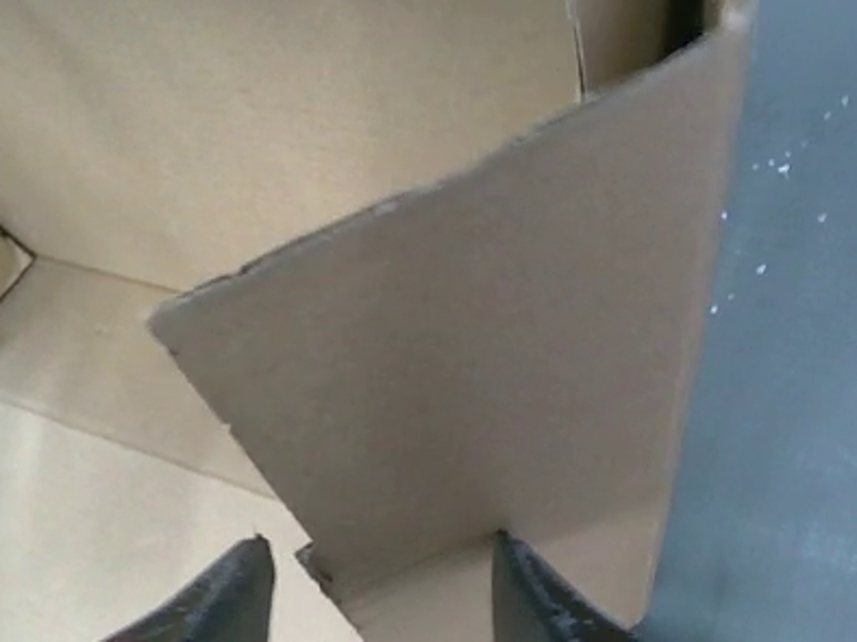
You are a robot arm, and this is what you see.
**What forward distance along the gripper's pointing direction separates the fingertips from the box at pixel (x=7, y=127)?
[A] 5.9 inches
[B] 9.9 inches**
[A] 5.9 inches

**On which side, left or right, of the fingers is the box at pixel (x=7, y=127)?
[A] right
[B] left**
[B] left

